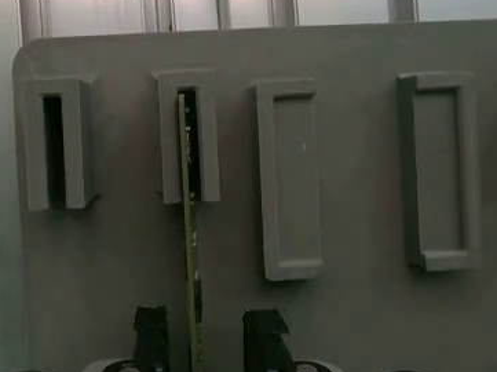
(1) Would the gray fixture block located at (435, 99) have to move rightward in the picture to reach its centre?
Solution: no
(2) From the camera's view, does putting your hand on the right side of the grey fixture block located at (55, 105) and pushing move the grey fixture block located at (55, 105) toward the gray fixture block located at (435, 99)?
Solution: no
